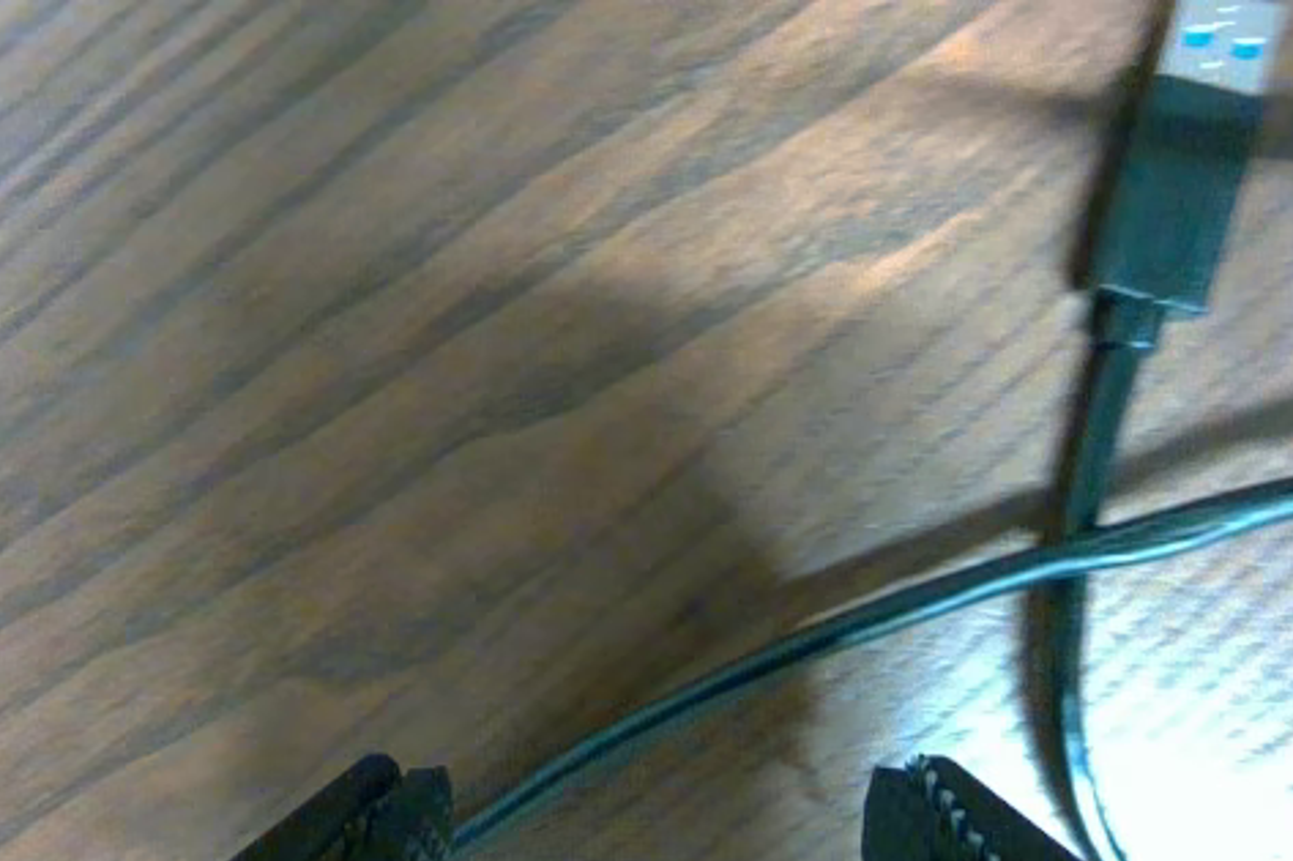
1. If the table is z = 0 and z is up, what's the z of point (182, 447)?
0.0 cm
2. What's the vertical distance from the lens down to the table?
11.9 cm
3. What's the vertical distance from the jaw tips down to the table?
2.4 cm
